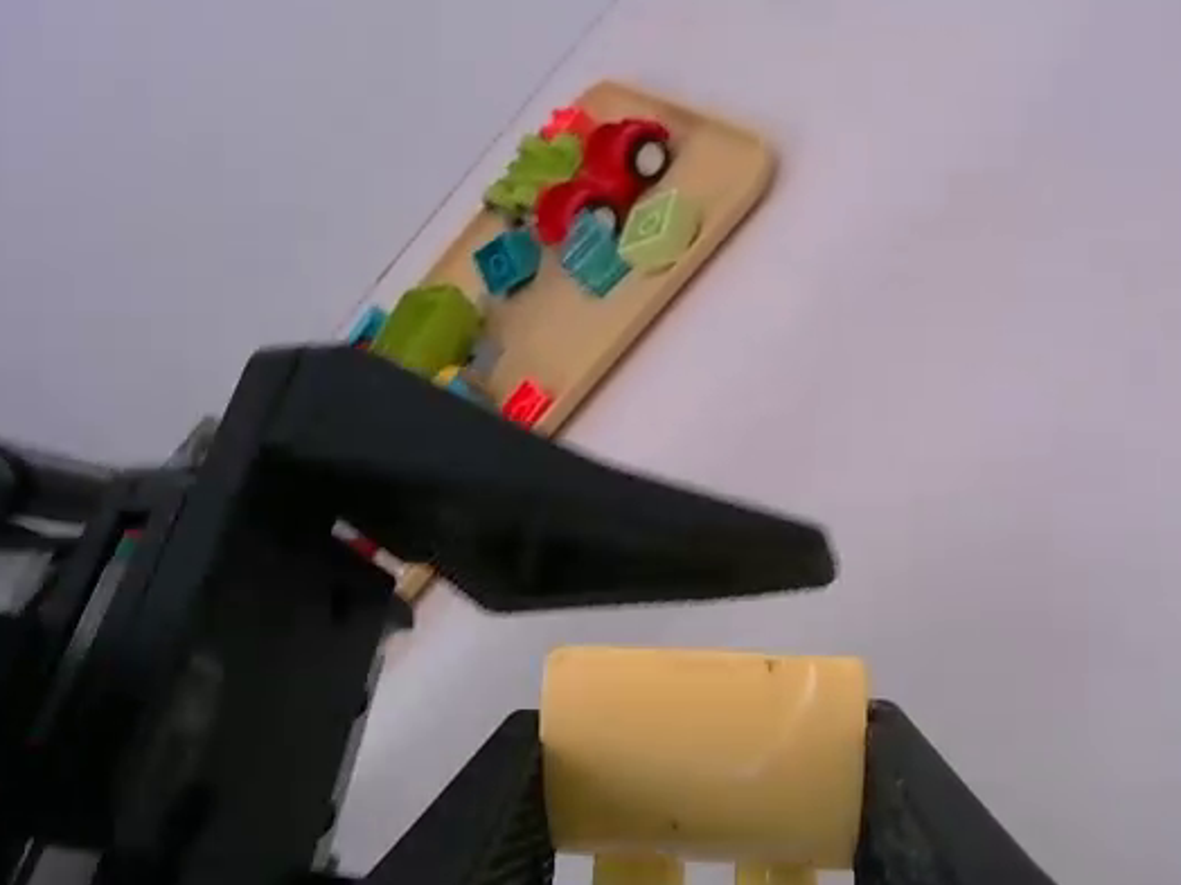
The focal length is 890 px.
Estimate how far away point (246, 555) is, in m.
0.122
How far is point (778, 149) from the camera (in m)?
0.461
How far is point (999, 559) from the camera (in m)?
0.269
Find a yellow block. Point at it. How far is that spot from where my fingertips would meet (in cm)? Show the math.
Where the fingertips would meet: pixel (701, 755), depth ≈ 9.5 cm
Yellow block: pixel (704, 746), depth ≈ 8.5 cm
Forward = object depth - fingertip depth = 8.5 - 9.5 = -1.0 cm
Right of the fingertips ≈ 0.0 cm
Down from the fingertips ≈ -0.5 cm
Straight-line distance = √(forward² + right² + down²) = √((-1.0)² + 0.0² + (-0.5)²) = 1.1 cm
